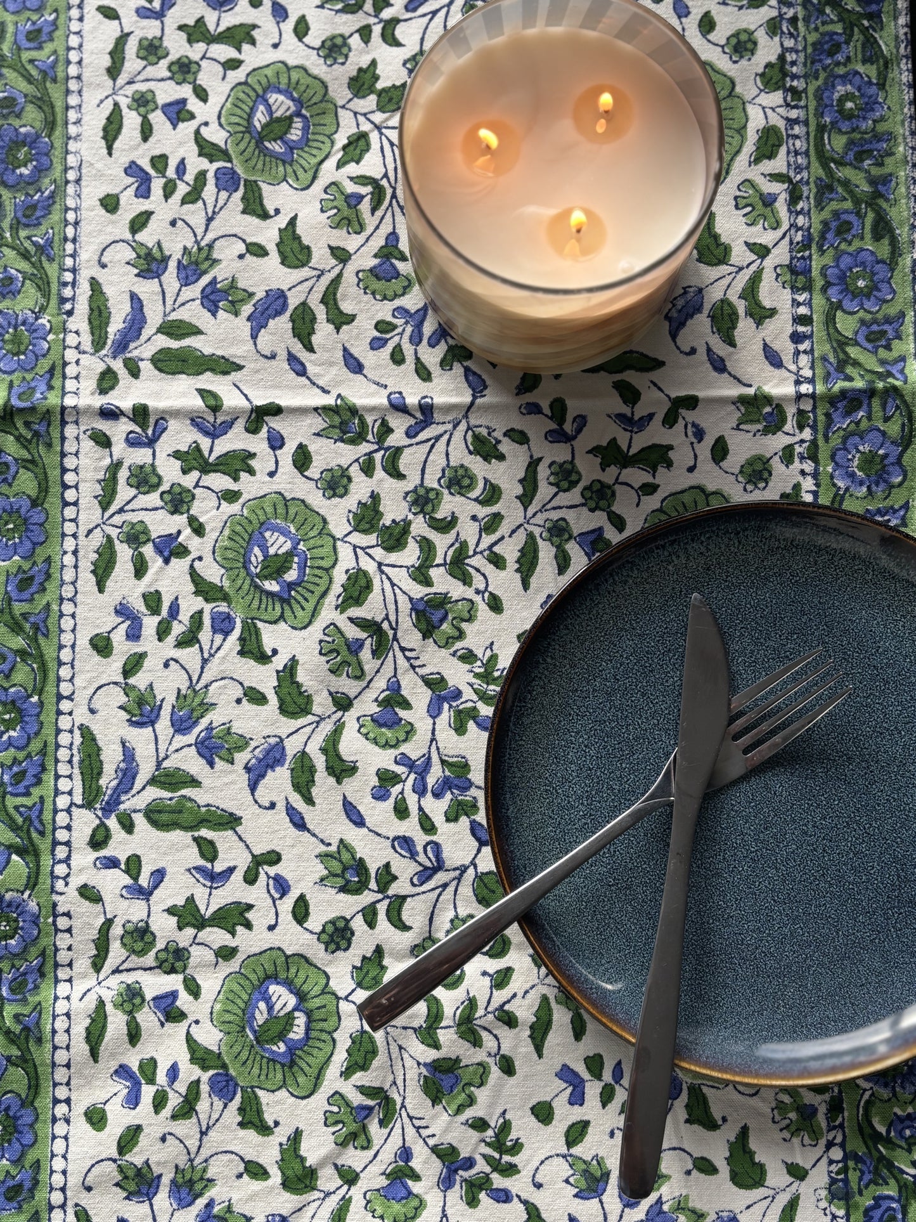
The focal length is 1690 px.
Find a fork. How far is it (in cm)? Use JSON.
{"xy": [662, 792], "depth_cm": 60.6}
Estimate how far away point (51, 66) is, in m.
0.652
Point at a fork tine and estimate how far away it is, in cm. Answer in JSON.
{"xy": [781, 715], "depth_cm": 60.8}
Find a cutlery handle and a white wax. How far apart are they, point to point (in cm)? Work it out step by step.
Cutlery handle: pixel (658, 1030), depth ≈ 59.3 cm
White wax: pixel (560, 159), depth ≈ 57.9 cm
Gap across the image ≈ 30.4 cm
Depth gap = 59.3 - 57.9 = 1.4 cm
Straight-line distance = √(gap across the image² + depth gap²) = √(30.4² + 1.4²) = 30.4 cm
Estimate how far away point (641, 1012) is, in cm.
59.6
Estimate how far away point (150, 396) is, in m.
0.643
